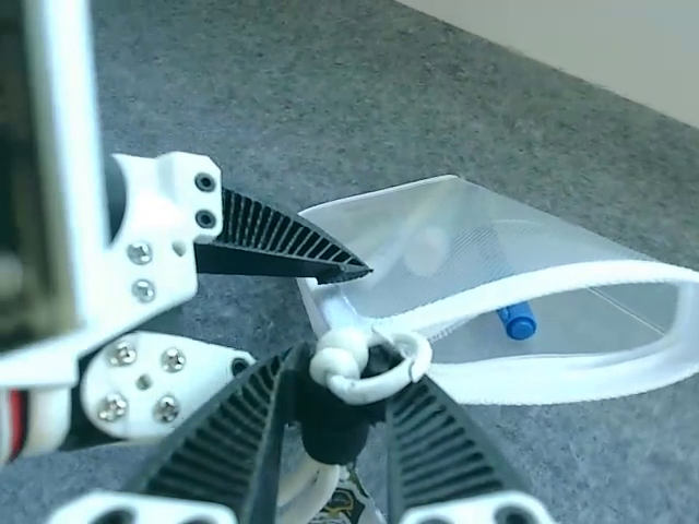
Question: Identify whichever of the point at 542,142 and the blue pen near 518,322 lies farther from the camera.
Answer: Measured from the camera, the farther of the point at 542,142 and the blue pen near 518,322 is the point at 542,142.

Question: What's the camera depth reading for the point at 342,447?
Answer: Measured from the camera, the point at 342,447 is 12.0cm away.

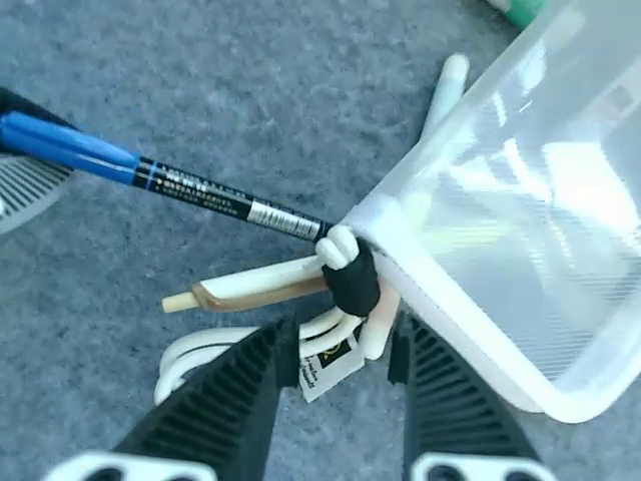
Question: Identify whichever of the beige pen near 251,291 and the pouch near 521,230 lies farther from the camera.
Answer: Measured from the camera, the farther of the beige pen near 251,291 and the pouch near 521,230 is the pouch.

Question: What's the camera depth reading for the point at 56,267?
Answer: Measured from the camera, the point at 56,267 is 18.3cm away.

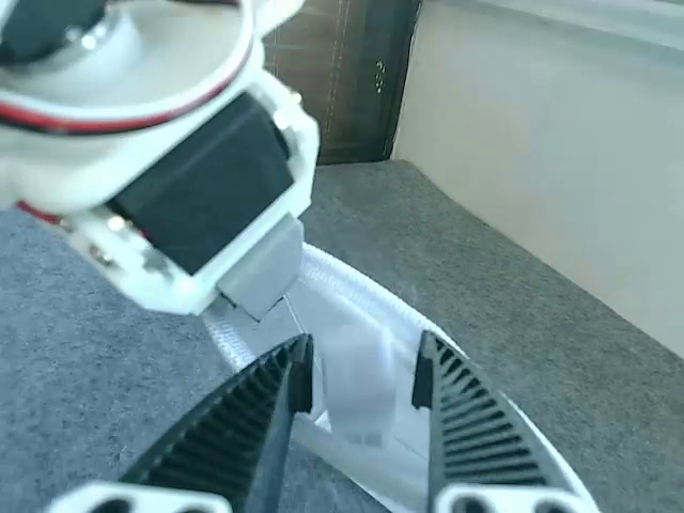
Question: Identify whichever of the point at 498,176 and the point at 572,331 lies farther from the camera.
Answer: Measured from the camera, the farther of the point at 498,176 and the point at 572,331 is the point at 498,176.

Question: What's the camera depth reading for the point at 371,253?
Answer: Measured from the camera, the point at 371,253 is 51.0cm away.

